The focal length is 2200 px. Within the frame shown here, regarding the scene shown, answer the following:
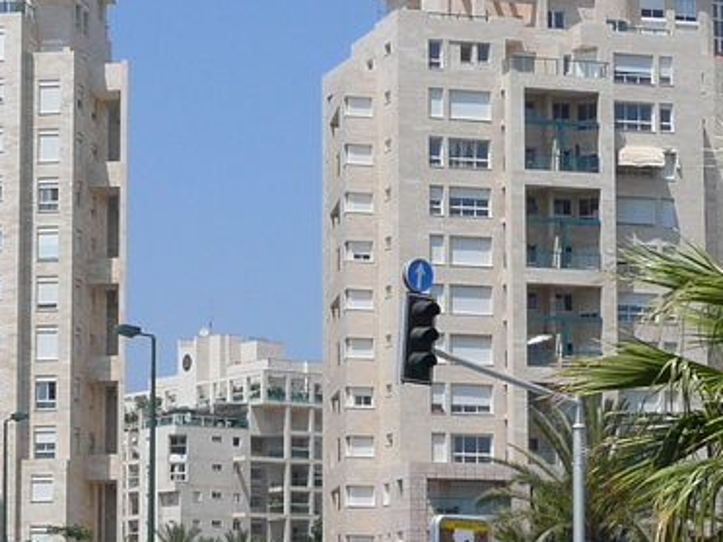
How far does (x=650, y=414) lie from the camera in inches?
616

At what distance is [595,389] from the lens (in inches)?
626

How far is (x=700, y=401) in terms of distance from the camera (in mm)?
15923

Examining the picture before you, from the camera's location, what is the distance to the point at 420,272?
21.9m

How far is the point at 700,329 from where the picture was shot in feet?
51.5

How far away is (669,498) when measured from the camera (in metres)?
14.5

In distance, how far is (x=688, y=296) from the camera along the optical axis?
1562cm

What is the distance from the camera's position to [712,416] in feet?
50.0

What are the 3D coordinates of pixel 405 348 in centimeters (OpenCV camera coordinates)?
(42, 76, 2154)

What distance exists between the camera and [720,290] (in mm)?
15482
